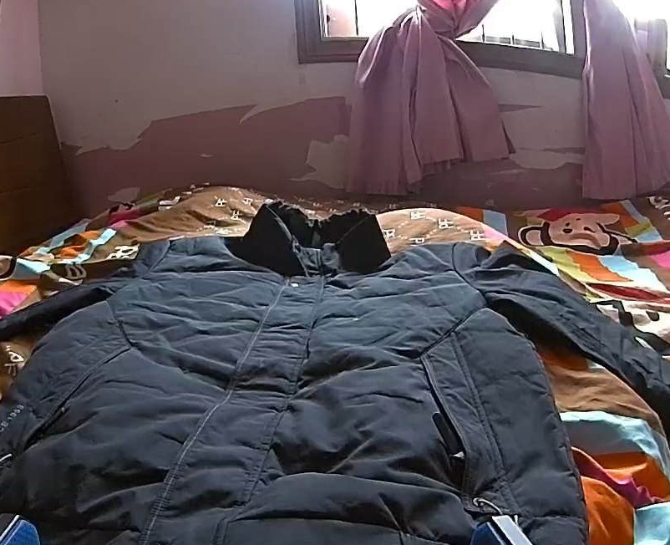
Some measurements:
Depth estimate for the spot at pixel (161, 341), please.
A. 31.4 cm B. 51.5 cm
B. 51.5 cm
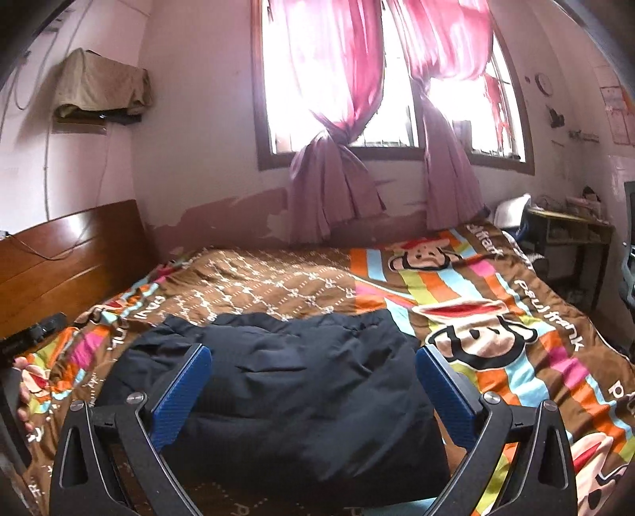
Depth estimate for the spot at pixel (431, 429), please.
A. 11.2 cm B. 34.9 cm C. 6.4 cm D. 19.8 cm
D. 19.8 cm
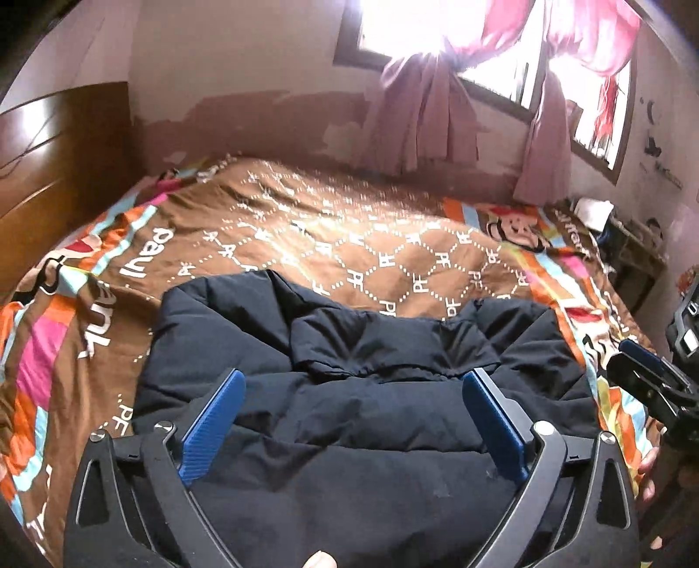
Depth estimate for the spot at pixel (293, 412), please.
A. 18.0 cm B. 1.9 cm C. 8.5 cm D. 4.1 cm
A. 18.0 cm
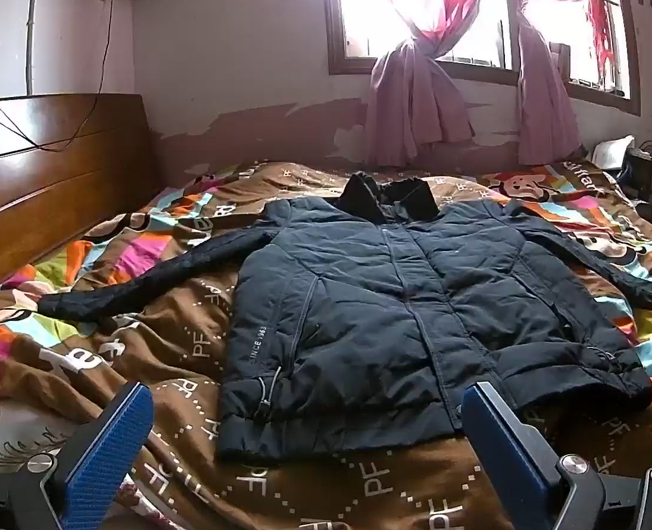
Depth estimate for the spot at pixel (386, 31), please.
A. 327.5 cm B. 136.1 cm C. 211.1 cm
B. 136.1 cm
